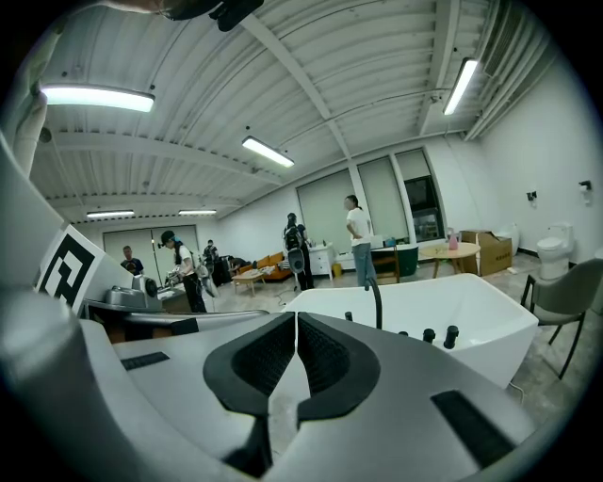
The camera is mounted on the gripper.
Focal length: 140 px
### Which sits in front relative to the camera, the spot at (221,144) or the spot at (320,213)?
The spot at (221,144), I think.

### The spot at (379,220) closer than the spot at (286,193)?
yes

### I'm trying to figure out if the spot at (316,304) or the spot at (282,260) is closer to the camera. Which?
Going with the spot at (316,304).

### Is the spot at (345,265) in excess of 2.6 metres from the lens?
yes

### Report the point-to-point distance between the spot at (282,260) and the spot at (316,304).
Somewhere around 2.84 metres.

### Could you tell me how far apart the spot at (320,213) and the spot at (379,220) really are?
It's about 1.42 metres.

